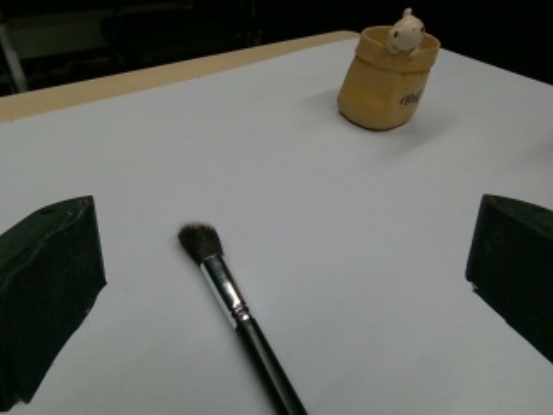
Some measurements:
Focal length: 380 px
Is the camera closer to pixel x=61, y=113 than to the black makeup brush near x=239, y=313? no
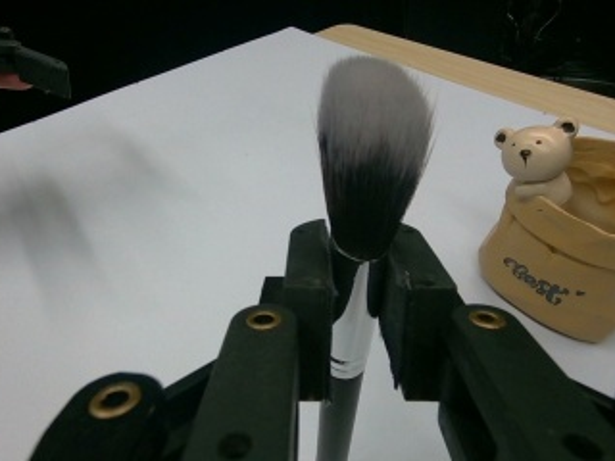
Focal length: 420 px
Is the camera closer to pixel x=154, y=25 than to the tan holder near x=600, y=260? no
